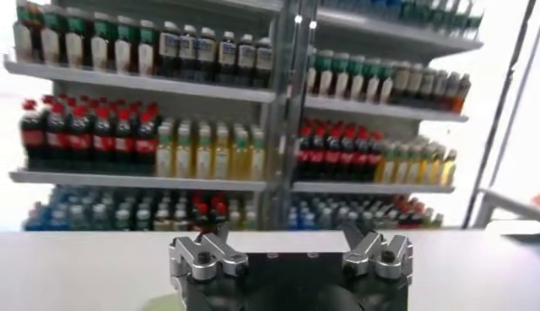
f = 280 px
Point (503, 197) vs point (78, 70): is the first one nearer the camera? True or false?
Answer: false
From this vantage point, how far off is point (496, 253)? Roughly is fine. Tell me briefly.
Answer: It's 26 in away.
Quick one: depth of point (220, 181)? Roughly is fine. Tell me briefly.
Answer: Looks like 43 in.
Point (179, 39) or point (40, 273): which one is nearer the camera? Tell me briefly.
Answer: Point (40, 273) is in front.
